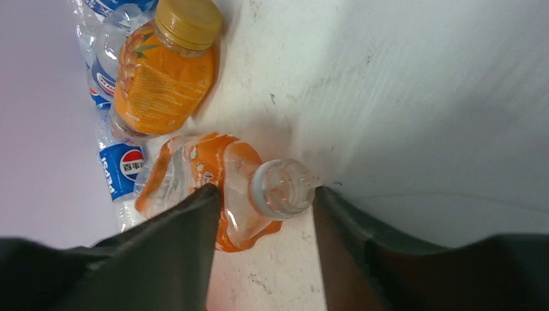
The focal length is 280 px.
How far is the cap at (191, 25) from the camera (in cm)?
17.2
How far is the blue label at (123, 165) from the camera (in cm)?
40.9
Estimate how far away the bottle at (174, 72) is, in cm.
19.5
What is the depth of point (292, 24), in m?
0.147
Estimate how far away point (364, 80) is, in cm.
12.1
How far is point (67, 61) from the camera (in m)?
0.463
